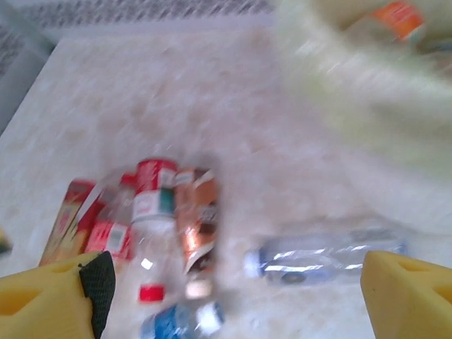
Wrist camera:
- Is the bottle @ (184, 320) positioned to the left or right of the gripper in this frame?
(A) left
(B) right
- (A)
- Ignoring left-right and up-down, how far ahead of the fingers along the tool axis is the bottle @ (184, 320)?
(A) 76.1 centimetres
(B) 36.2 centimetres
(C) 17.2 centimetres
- (C)
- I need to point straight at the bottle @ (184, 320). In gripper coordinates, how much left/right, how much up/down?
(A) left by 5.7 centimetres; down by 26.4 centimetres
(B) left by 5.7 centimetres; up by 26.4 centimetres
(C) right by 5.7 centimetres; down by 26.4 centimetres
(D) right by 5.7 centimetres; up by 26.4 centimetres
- (A)
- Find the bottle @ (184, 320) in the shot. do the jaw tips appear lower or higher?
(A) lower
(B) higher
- (B)
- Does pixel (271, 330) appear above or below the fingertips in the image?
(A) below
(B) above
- (A)
